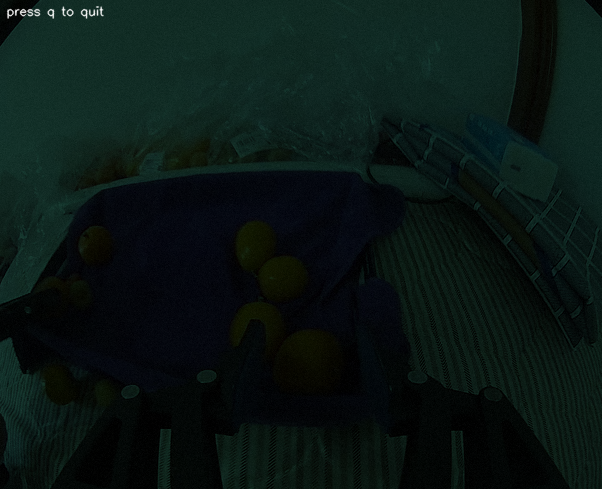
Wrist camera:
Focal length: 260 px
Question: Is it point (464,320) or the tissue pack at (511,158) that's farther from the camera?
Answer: tissue pack at (511,158)

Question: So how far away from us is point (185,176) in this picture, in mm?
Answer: 265

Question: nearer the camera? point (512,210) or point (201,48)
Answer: point (512,210)

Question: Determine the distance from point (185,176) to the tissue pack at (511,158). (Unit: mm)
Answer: 363

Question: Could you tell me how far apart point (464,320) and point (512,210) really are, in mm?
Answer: 104

